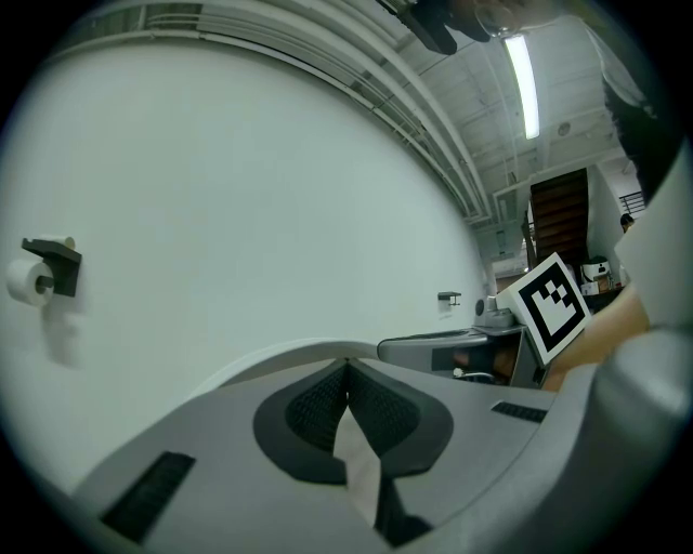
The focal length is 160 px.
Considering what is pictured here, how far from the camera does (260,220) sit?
411mm

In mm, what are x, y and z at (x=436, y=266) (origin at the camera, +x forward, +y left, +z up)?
(1124, -697, 71)

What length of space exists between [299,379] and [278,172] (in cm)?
59.1

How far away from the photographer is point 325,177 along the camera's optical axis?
0.59 m

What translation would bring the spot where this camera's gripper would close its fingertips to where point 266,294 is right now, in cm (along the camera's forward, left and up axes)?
(27.9, 20.1, 0.6)

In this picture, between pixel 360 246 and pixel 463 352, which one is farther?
pixel 360 246

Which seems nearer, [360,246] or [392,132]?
[360,246]

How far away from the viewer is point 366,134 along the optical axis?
91.8cm

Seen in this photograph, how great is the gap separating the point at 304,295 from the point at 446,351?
15.33 inches

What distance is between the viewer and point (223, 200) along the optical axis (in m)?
0.35

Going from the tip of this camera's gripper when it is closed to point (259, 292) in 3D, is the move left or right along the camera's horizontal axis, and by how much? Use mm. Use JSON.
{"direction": "left", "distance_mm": 216}

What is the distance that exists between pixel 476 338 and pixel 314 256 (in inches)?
17.78

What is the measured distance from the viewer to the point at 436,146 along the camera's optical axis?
1.36 m

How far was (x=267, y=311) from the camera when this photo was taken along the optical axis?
15.06 inches

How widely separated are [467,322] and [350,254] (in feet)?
5.49

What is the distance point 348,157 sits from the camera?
2.360 ft

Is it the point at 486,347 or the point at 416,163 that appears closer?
the point at 486,347

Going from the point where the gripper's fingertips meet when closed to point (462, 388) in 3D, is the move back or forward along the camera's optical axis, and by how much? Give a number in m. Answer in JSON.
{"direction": "back", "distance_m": 0.060}

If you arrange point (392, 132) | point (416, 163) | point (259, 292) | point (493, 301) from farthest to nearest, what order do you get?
point (416, 163)
point (392, 132)
point (259, 292)
point (493, 301)

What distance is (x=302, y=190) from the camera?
1.693ft

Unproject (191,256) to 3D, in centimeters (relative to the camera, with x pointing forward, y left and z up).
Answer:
(29.0, 34.5, 4.4)

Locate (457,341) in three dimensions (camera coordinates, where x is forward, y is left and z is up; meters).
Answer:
(0.116, -0.096, -0.055)

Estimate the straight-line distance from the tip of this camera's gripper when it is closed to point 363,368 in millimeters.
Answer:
17

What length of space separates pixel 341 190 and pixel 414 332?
75.5 centimetres

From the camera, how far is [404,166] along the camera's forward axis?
3.897 ft

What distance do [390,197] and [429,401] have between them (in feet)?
3.30

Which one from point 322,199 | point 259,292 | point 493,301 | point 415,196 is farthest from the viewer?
point 415,196
